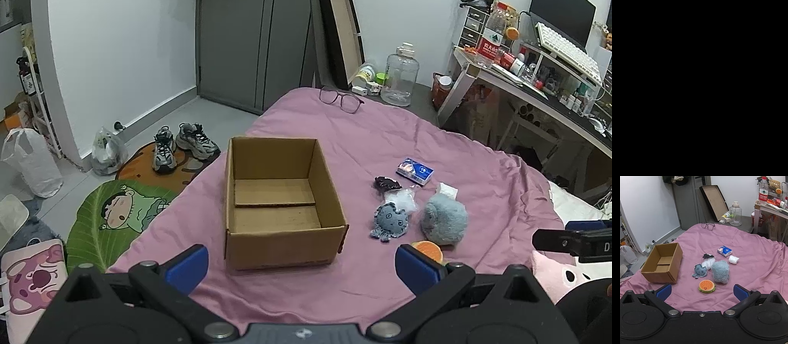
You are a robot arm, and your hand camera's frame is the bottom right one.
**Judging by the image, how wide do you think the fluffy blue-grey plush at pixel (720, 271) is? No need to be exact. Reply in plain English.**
Edge to edge, the fluffy blue-grey plush at pixel (720, 271) spans 0.07 m.

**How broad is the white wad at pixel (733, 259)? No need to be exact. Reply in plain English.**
The white wad at pixel (733, 259) is roughly 0.04 m across.

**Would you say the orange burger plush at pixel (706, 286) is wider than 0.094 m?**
nope

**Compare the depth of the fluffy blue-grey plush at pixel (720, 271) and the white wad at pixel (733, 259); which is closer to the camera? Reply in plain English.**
Measured from the camera, the closer of the fluffy blue-grey plush at pixel (720, 271) and the white wad at pixel (733, 259) is the fluffy blue-grey plush.

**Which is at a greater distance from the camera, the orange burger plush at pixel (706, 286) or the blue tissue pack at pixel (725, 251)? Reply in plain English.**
From the camera's viewpoint, the farther of the orange burger plush at pixel (706, 286) and the blue tissue pack at pixel (725, 251) is the blue tissue pack.

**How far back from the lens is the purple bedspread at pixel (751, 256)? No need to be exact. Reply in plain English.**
From the lens, the purple bedspread at pixel (751, 256) is about 0.47 m away.

